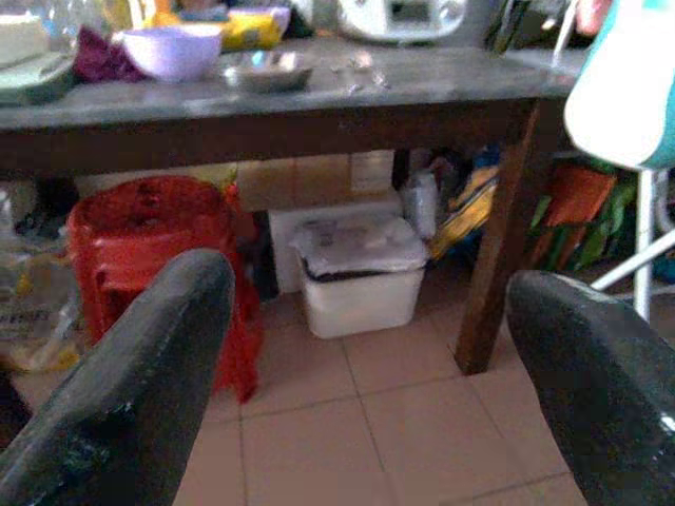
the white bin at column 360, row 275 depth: 105.9 centimetres
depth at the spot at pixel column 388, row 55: 78.1 centimetres
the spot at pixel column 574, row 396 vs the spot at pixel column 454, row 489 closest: the spot at pixel column 574, row 396
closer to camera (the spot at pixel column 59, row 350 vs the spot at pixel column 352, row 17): the spot at pixel column 352, row 17
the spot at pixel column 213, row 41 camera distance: 61.0 centimetres
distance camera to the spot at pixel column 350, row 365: 107.4 centimetres
